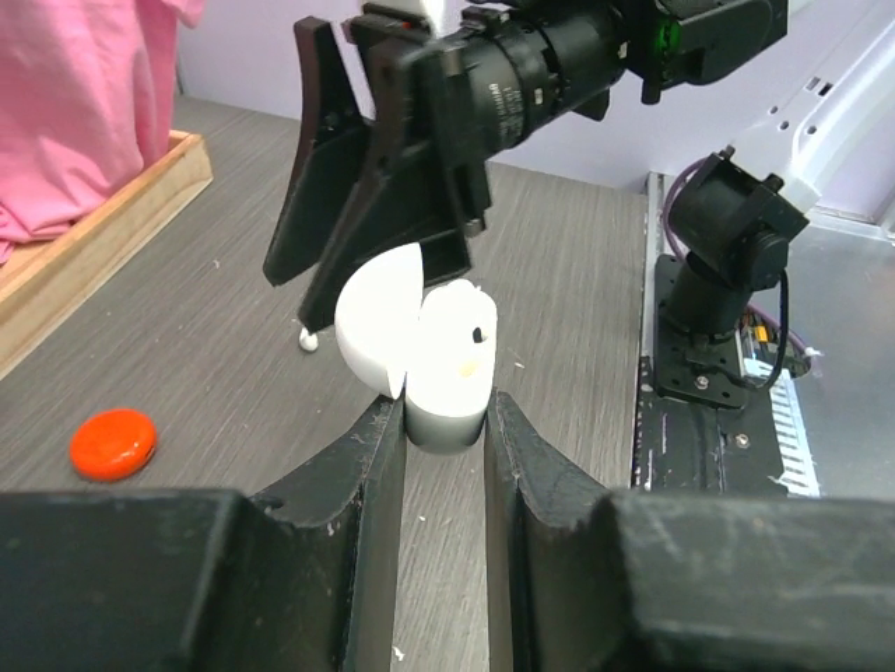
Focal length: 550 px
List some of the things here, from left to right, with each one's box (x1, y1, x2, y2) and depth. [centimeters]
- pink cloth: [0, 0, 204, 263], 45.6 cm
- wooden tray: [0, 132, 213, 379], 41.5 cm
- red round object: [70, 409, 157, 482], 34.3 cm
- small white object: [334, 244, 424, 399], 13.0 cm
- small white object: [406, 280, 498, 455], 12.9 cm

